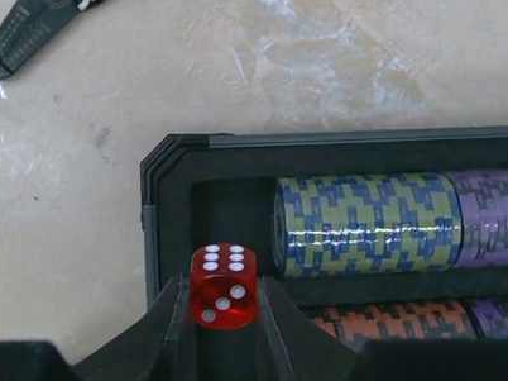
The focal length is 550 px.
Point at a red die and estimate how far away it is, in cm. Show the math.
Pixel: (225, 261)
Edges: (223, 244), (223, 329)
Size in pixels = 329 − 244 = 85 px
Physical size ≈ 2.2 cm
Depth = focal length × physical size / size in pixels = 550 × 2.2 / 85 = 14.2 cm
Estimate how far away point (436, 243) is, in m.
0.20
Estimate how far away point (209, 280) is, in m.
0.14
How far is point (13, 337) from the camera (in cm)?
25.7
